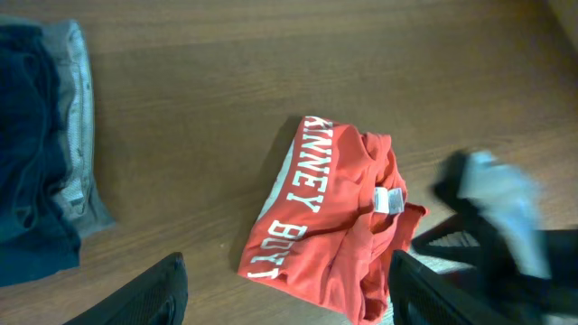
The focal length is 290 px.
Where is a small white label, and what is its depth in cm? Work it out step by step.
Position in the image: (380, 194)
Endpoints: (381, 187), (381, 212)
Size in pixels = 212 − 187 = 25 px
Real size ≈ 3.4 cm
Distance = focal length × real size ÷ size in pixels = 290 × 3.4 ÷ 25 = 39.4 cm
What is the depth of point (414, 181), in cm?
46.4
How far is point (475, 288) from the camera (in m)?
0.201
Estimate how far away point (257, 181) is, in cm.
39.1
